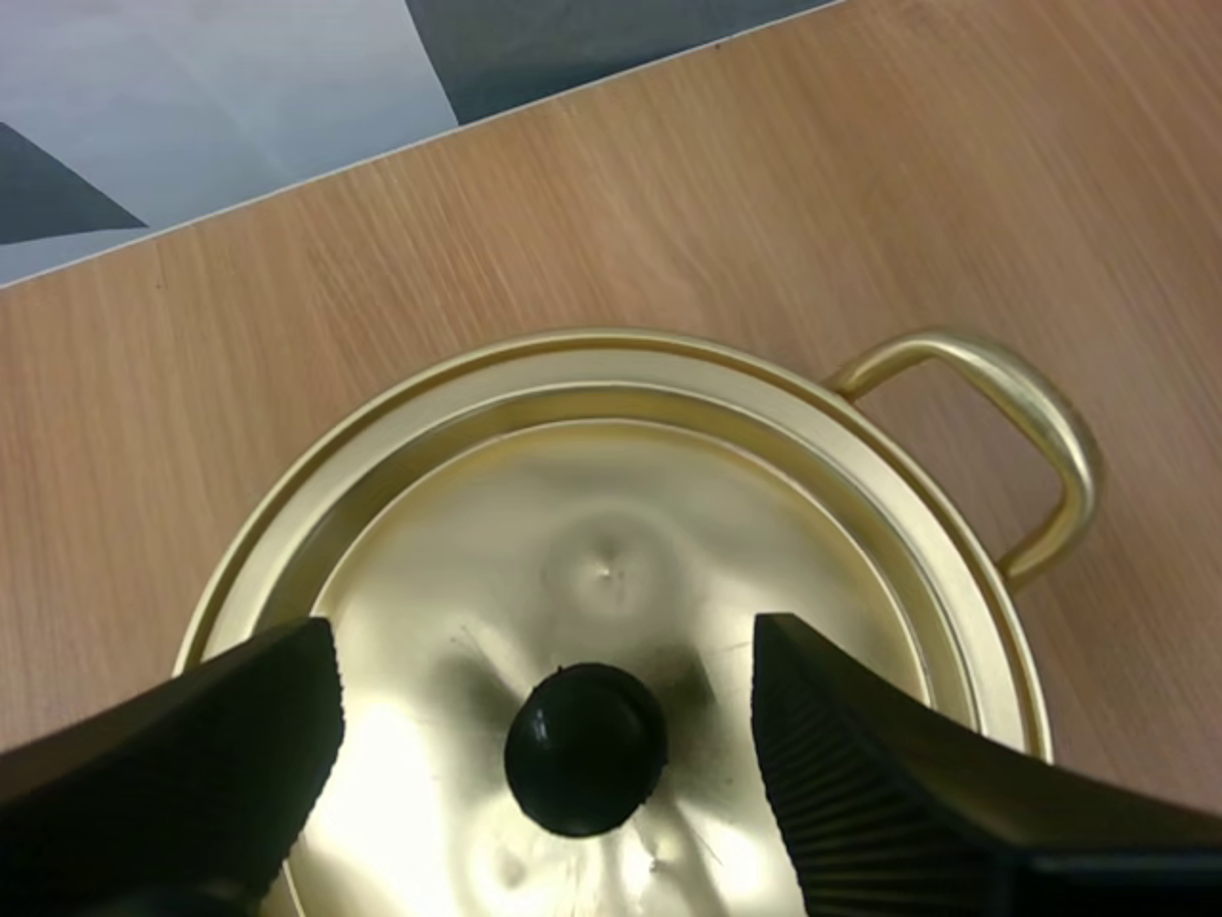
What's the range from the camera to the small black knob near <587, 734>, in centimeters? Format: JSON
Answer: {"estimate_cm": 11.8}
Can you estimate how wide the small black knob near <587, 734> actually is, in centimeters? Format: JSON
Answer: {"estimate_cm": 2.9}
